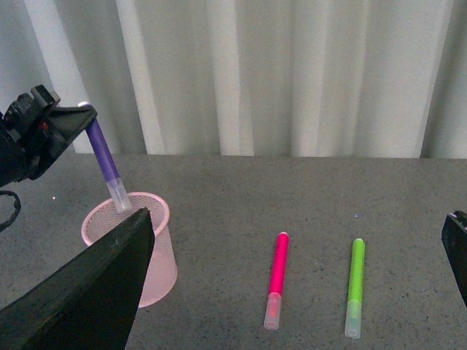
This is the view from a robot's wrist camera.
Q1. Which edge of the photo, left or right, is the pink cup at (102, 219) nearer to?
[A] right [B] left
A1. [B] left

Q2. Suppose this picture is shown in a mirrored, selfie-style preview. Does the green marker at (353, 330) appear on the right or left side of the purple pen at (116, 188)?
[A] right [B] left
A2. [B] left

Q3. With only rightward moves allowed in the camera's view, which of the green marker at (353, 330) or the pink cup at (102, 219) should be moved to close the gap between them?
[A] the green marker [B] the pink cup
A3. [B] the pink cup

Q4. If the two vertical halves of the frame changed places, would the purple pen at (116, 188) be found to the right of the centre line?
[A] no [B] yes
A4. [B] yes

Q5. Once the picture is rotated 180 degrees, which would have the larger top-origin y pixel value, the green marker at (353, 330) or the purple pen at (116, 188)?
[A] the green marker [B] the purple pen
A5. [B] the purple pen

